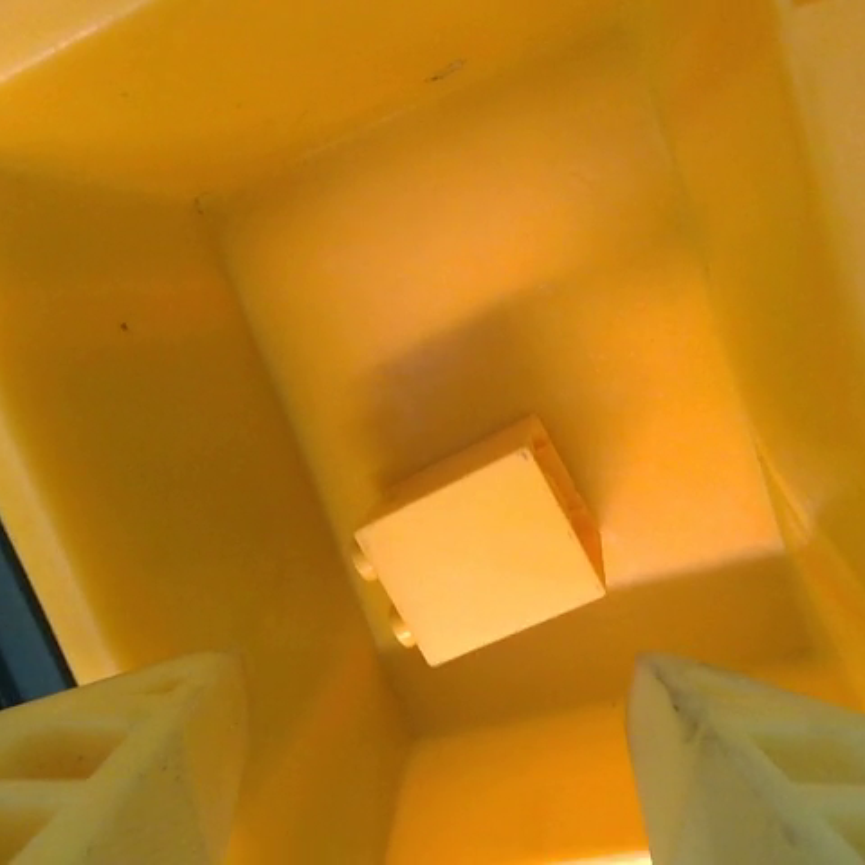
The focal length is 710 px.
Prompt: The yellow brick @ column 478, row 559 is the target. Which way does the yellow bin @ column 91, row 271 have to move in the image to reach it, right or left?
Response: right

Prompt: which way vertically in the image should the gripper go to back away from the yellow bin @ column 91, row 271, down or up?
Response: down

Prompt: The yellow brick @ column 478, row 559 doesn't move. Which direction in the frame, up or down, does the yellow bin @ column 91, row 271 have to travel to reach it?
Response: down

